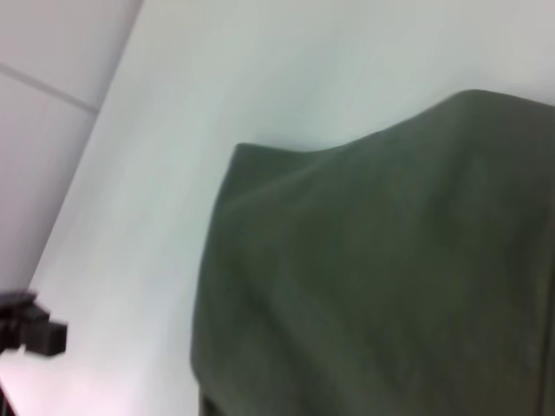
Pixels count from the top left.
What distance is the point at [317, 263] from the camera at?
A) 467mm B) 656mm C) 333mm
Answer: C
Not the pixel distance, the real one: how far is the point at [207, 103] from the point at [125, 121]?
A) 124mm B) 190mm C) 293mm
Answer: B
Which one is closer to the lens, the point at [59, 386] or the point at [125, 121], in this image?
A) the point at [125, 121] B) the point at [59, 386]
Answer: B
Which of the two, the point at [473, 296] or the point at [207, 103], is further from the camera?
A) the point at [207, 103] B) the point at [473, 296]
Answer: A
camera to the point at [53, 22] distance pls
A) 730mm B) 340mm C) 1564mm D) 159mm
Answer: A
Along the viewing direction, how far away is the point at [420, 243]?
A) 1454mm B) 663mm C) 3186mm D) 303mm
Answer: D
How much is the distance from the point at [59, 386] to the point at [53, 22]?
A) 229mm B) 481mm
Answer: B
